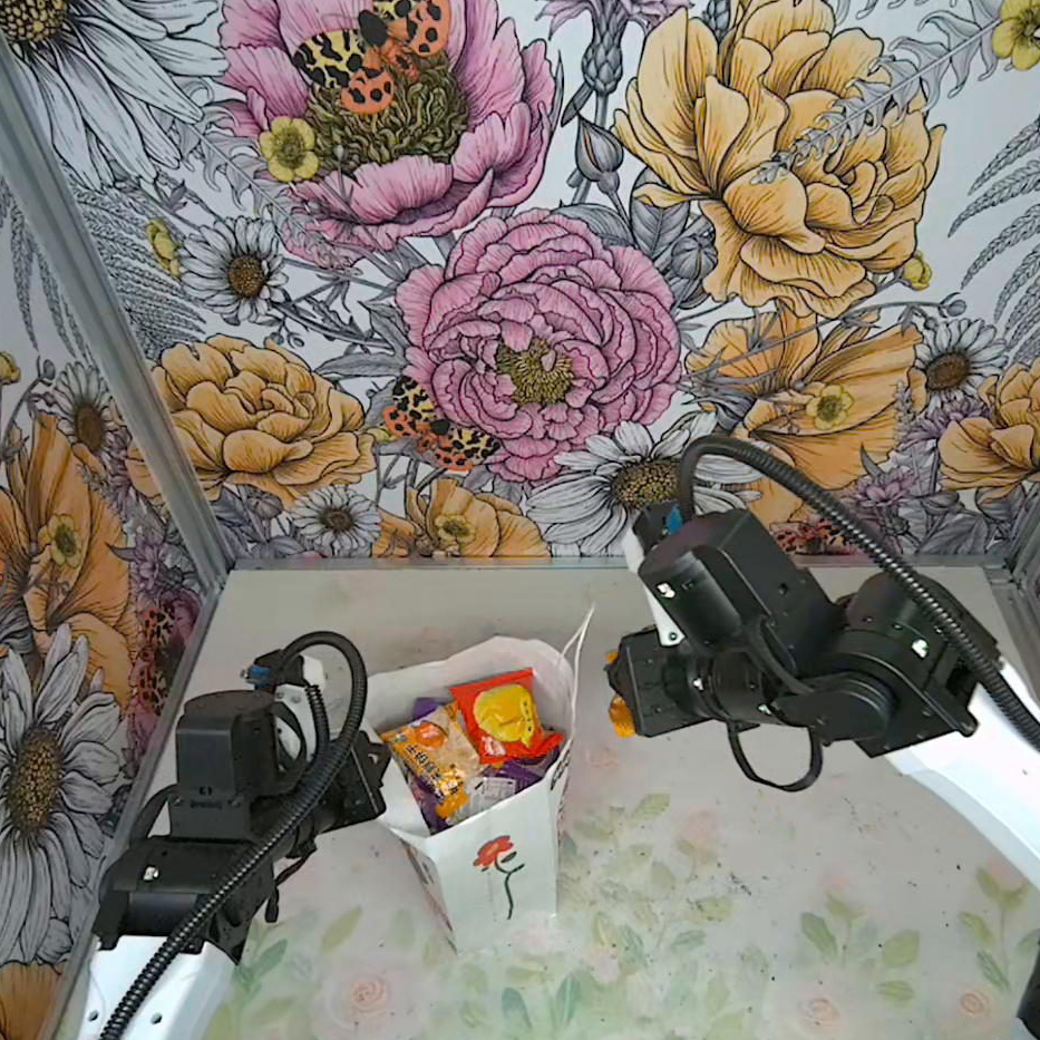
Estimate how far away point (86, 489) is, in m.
0.95
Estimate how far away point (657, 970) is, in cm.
86.4
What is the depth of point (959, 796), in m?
0.43
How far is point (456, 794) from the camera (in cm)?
76.6
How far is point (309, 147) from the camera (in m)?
0.84
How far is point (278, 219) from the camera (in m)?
0.89
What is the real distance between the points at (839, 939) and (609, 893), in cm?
24.5
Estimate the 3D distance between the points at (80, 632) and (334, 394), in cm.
40.2
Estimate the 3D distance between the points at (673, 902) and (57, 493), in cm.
78.3
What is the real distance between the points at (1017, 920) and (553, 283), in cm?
86.0
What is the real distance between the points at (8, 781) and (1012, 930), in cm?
102.7
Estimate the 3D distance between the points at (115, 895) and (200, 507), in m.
0.78
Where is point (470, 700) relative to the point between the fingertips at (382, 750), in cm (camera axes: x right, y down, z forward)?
7.3, -4.2, 3.5
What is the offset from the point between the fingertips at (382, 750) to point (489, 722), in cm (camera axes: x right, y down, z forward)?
9.1, -2.2, 3.3
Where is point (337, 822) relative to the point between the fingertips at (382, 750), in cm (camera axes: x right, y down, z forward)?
-1.3, 4.3, -9.3
